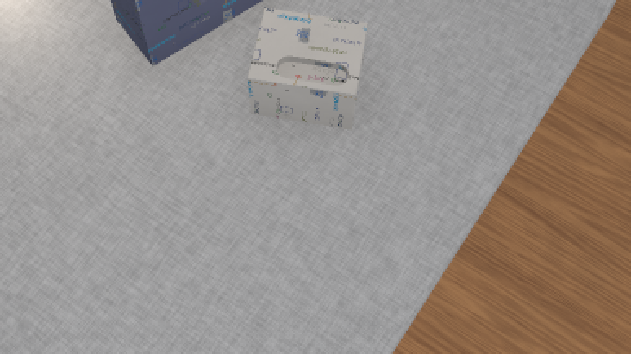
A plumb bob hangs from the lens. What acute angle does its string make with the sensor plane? 66 degrees
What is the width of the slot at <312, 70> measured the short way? 2.2cm
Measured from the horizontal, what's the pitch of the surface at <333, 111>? 90 degrees
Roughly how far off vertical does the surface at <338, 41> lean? 90 degrees
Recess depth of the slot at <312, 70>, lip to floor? 0.8cm
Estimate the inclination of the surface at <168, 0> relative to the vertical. 0 degrees
